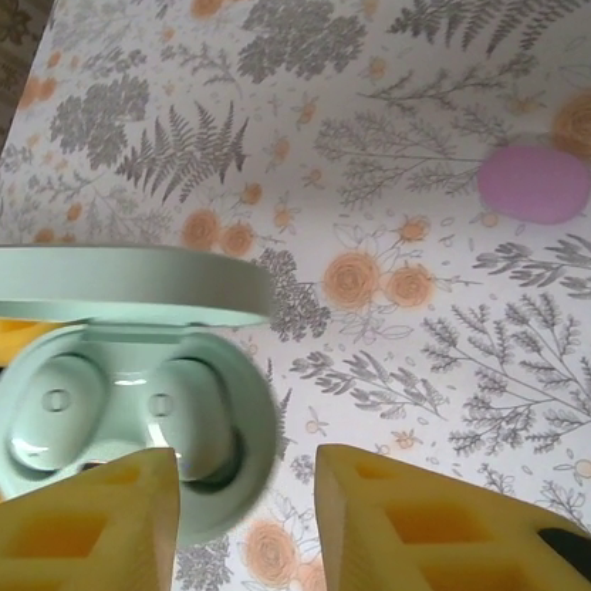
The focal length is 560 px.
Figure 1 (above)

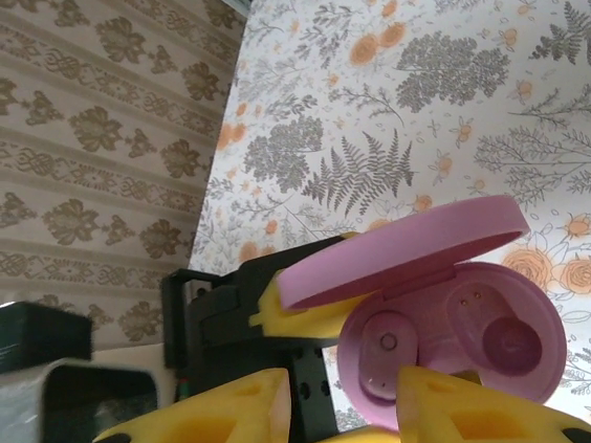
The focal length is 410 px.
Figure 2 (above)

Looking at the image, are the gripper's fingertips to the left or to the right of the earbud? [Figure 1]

Right.

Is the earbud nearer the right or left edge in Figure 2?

Right.

